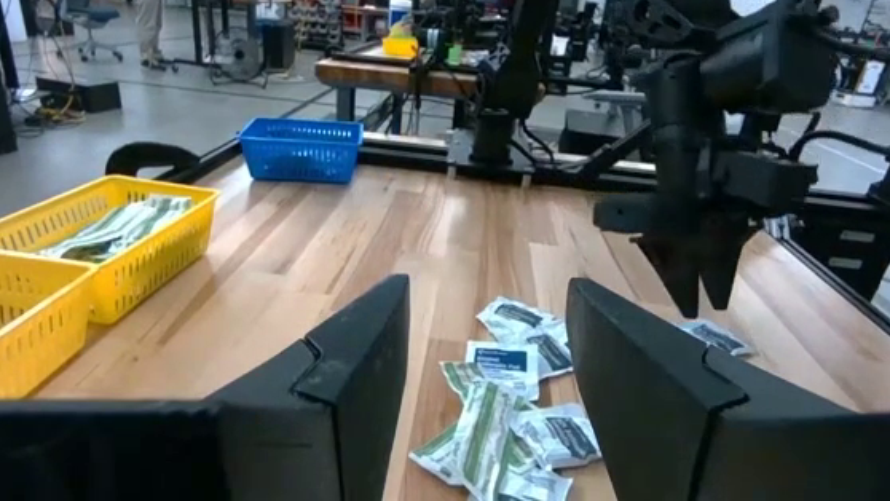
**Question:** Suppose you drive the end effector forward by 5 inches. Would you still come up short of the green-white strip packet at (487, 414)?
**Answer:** Yes.

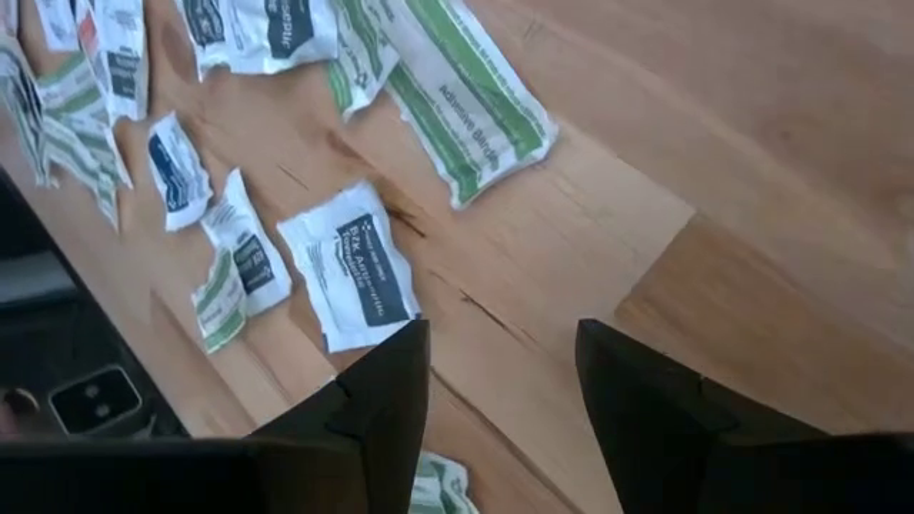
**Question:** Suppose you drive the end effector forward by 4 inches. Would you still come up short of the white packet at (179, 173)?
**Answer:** Yes.

